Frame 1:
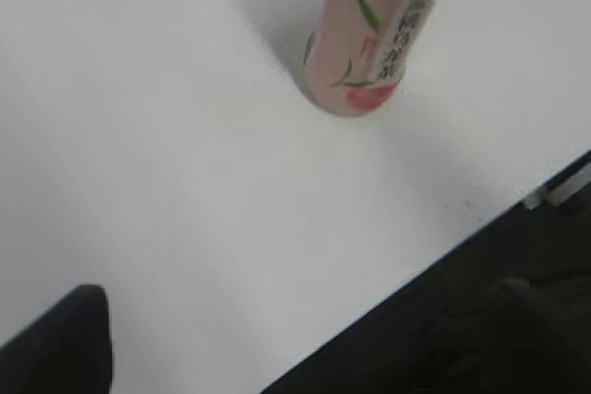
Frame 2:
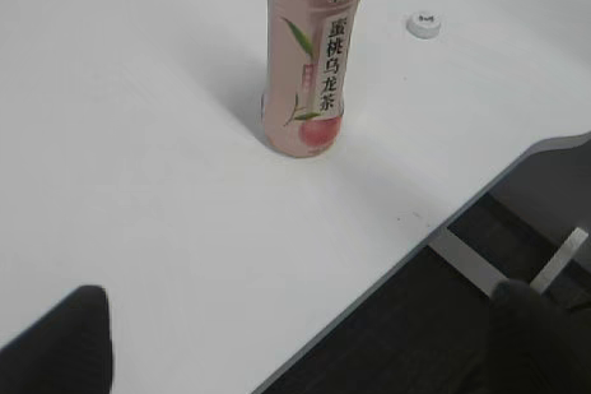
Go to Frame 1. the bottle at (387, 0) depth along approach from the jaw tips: 19 cm
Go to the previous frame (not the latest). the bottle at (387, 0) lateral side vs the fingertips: Right
